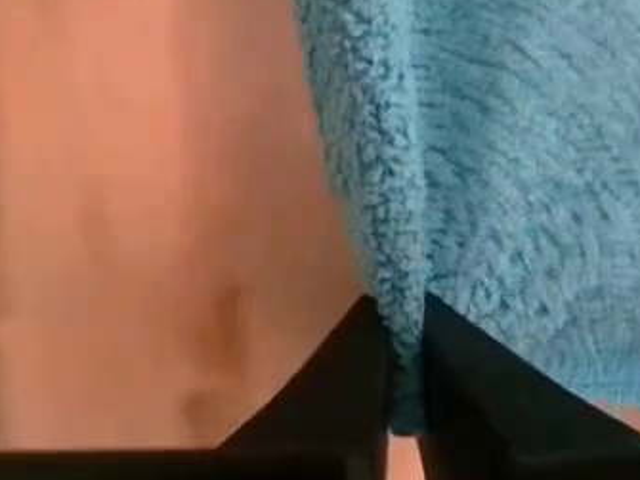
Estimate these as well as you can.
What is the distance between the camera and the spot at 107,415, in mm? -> Somewhere near 117 mm.
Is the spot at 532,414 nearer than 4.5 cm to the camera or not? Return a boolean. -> false
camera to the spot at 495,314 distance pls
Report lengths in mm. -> I'd say 107 mm.
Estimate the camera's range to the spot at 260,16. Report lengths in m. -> 0.110 m or so.
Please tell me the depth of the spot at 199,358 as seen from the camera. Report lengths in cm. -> Maybe 11.5 cm.
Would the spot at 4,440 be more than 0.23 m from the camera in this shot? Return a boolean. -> false
